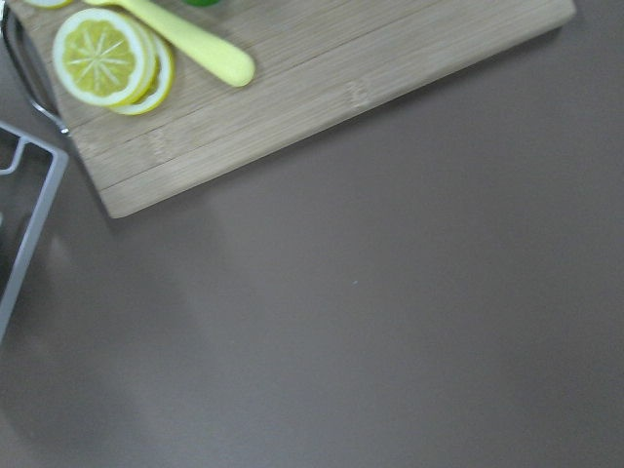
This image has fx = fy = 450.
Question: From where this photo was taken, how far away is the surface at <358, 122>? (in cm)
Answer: 30.6 cm

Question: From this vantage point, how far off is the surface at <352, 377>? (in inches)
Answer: 12.8 in

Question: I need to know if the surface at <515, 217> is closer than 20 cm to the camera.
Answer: no

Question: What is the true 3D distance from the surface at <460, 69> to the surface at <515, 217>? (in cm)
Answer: 10.5 cm

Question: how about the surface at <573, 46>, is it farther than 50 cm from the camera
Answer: no

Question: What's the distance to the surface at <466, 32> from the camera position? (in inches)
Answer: 11.1 in

